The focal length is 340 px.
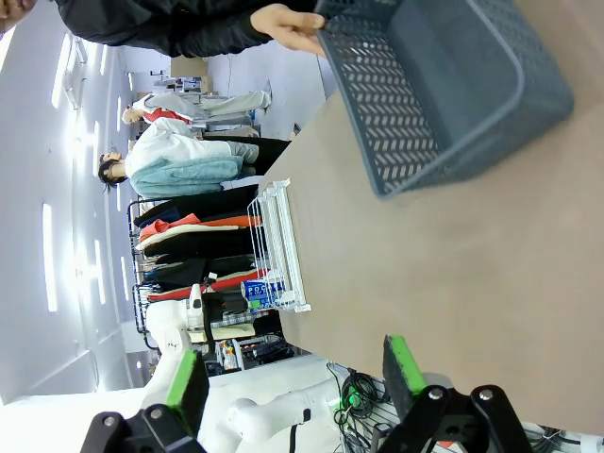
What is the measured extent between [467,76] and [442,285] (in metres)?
0.301

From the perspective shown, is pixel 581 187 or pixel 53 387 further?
pixel 53 387

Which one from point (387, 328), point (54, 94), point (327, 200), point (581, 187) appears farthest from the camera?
point (54, 94)

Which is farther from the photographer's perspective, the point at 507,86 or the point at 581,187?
the point at 507,86

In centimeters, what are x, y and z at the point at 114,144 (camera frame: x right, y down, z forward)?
(-289.0, -135.8, 459.3)

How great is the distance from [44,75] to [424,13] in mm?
3867

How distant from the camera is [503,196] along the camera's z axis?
35.8 cm

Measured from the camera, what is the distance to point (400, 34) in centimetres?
47.2

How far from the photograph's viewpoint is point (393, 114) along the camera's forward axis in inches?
16.59

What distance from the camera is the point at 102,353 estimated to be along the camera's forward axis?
338.7 cm

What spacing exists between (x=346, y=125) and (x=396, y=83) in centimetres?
24.5

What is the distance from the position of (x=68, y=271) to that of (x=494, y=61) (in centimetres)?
385.1

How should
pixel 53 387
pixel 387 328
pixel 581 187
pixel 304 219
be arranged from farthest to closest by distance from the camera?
pixel 53 387 > pixel 304 219 > pixel 387 328 > pixel 581 187

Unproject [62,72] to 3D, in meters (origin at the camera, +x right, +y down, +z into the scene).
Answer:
(-2.796, -1.877, 2.962)

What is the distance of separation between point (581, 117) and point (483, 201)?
0.570ft

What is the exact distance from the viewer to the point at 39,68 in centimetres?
245.6

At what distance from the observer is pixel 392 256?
60.8 centimetres

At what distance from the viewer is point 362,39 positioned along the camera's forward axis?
476 millimetres

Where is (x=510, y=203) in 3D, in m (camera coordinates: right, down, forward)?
(0.244, -0.035, 0.350)

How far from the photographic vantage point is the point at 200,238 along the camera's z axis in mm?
1543

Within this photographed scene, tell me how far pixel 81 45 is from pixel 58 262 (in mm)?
2784

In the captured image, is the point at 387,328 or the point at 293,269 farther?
the point at 293,269

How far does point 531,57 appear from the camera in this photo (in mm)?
219
